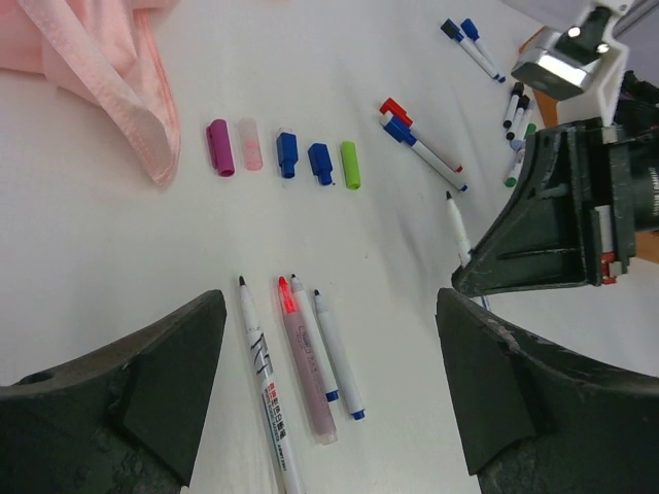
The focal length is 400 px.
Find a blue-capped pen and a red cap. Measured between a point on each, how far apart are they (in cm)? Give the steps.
Blue-capped pen: pixel (449, 28), depth ≈ 53.1 cm
Red cap: pixel (389, 105), depth ≈ 39.1 cm
Gap in the image plane ≈ 18.2 cm
Depth gap = 53.1 − 39.1 = 14.0 cm
Straight-line distance = √(gap in the image plane² + depth gap²) = √(18.2² + 14.0²) = 23.0 cm
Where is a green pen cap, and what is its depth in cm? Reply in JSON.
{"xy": [348, 149], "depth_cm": 33.9}
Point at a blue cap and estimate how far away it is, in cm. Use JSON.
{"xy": [286, 141], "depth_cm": 30.6}
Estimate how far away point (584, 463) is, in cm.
6.4
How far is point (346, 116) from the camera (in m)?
0.368
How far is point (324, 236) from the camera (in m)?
0.302
